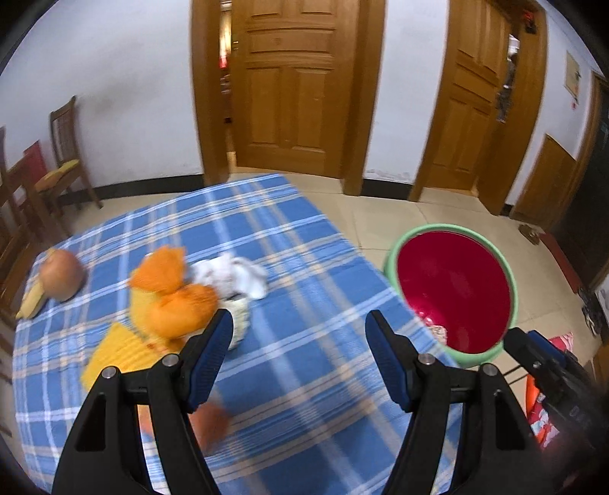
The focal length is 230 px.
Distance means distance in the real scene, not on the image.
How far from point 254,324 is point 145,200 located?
1592 millimetres

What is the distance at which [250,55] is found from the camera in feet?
3.429

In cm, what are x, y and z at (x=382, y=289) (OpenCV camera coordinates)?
(9.0, 4.2, 24.8)

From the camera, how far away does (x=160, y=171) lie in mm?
1271

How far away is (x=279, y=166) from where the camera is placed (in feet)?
5.191

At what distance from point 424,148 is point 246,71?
3.969ft

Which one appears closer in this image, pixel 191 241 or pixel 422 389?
pixel 422 389

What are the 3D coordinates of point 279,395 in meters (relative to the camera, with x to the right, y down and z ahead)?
(-0.018, 0.118, 0.165)

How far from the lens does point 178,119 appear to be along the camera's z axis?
104.2cm

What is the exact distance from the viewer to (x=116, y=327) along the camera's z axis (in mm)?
157

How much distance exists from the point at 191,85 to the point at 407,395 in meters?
1.398

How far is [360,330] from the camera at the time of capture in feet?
0.697

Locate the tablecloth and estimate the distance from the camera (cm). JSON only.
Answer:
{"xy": [305, 266], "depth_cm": 26.7}

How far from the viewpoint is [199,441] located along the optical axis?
12.7 cm

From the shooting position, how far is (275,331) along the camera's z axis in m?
0.209

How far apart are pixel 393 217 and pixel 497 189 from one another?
3.713 feet

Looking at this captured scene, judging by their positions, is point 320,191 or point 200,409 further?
point 320,191

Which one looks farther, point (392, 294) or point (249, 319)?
point (392, 294)
